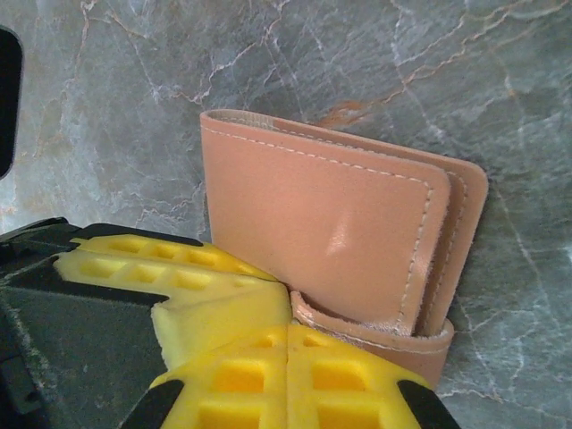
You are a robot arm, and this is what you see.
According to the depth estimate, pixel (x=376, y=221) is 8 cm from the camera.
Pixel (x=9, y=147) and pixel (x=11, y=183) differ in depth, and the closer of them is pixel (x=9, y=147).
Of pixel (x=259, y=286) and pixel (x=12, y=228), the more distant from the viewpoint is pixel (x=12, y=228).
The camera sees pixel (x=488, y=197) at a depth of 8 cm.
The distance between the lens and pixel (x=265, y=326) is 9 cm.
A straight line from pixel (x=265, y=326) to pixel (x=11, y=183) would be 33 cm long.
